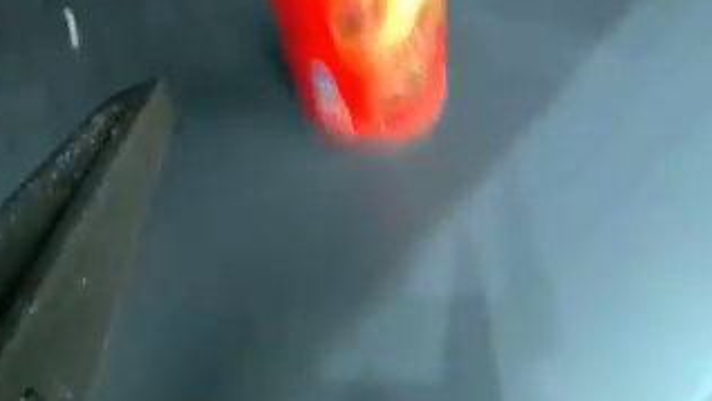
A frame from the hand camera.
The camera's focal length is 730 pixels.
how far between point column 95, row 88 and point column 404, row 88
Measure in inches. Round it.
A straight line from point column 95, row 88 to point column 404, row 88 would be 6 inches long.
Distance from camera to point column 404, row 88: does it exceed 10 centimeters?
Yes.
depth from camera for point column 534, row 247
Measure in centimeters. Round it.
The distance from the camera to point column 534, row 247 is 29 centimeters.
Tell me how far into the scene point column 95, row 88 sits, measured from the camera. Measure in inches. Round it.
Point column 95, row 88 sits 13 inches from the camera.
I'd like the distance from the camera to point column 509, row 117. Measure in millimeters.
Point column 509, row 117 has a depth from the camera of 317 millimeters.
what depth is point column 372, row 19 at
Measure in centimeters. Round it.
Point column 372, row 19 is at a depth of 25 centimeters.
